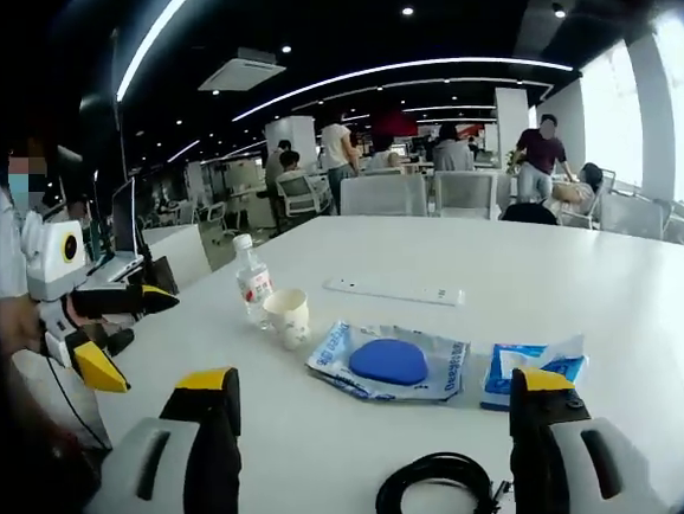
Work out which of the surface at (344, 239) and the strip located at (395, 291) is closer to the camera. The strip located at (395, 291)
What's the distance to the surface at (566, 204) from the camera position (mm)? 1400 mm
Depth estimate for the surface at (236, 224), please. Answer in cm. 483.6 cm
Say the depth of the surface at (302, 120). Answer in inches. 206.5 in
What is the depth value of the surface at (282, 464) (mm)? 207 mm
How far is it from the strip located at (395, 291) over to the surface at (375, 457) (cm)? 35.1 cm
